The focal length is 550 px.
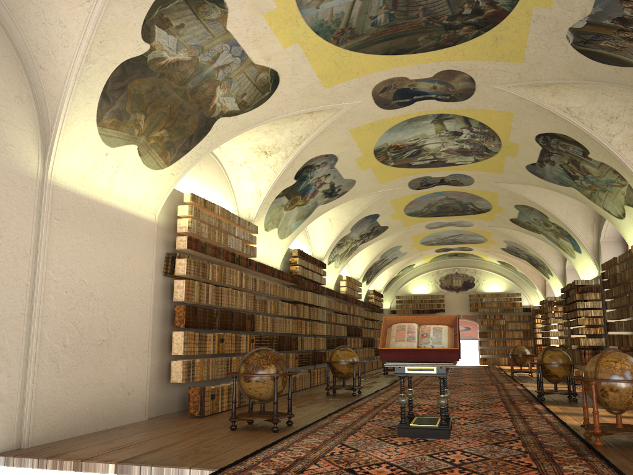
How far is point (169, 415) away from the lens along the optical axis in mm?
11664

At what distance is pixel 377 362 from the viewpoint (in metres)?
32.0

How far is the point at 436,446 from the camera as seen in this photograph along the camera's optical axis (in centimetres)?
803

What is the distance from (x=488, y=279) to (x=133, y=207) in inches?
1254

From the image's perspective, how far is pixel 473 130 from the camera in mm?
15416

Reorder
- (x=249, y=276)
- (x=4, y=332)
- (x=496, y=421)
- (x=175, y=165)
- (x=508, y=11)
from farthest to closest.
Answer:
(x=249, y=276) > (x=175, y=165) > (x=496, y=421) > (x=508, y=11) > (x=4, y=332)

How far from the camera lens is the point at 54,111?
28.2ft

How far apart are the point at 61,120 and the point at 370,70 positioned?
652 cm

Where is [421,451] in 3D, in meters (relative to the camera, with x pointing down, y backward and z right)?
(2.83, -7.63, 1.46)

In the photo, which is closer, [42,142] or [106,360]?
[42,142]

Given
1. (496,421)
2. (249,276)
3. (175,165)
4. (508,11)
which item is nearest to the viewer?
(508,11)

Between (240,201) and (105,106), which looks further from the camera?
(240,201)

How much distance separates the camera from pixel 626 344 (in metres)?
14.1

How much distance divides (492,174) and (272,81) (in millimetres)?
10367

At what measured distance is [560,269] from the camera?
92.4 feet

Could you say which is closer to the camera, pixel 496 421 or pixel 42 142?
pixel 42 142

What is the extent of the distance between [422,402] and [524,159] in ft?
26.6

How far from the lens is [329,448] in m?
7.88

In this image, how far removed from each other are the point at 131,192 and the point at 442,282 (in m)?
31.4

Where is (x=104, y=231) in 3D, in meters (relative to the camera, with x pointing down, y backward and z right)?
(-0.31, -9.99, -3.86)

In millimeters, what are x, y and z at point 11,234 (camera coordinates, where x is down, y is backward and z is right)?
(-211, -8046, -4479)

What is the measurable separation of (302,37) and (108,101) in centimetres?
378

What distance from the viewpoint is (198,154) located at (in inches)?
472
